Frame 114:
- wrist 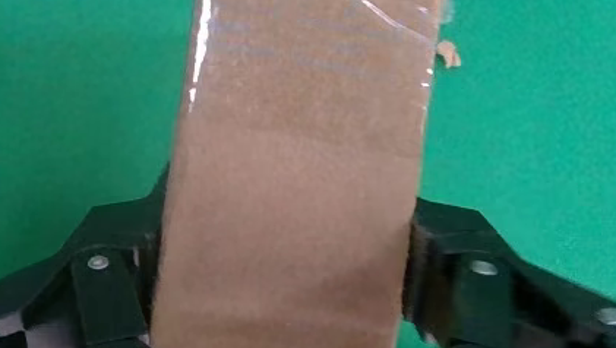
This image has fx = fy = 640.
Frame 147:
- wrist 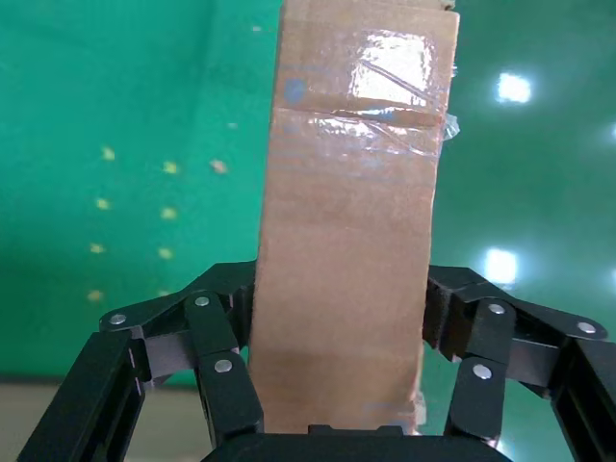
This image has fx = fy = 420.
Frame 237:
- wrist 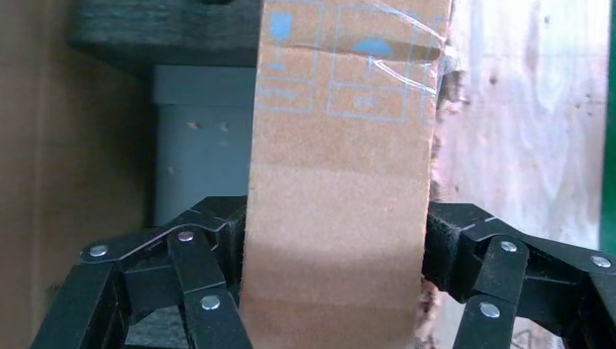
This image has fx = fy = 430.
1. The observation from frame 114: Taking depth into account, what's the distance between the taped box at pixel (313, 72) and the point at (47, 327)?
roughly 0.069m
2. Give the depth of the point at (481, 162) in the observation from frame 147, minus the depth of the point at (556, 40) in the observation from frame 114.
0.198m
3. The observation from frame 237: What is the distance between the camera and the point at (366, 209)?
roughly 0.122m
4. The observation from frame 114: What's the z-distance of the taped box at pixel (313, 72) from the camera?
roughly 0.128m
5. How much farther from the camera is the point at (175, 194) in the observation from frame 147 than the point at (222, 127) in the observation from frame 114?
0.353m
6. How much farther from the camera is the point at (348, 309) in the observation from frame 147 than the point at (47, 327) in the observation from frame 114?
0.021m
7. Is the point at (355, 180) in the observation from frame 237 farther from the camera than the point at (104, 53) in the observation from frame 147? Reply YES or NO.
NO
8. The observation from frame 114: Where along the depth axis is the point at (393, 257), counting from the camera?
roughly 0.133m
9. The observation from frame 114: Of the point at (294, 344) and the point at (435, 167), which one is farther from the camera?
the point at (435, 167)
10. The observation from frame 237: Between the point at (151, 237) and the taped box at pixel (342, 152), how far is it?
roughly 0.056m
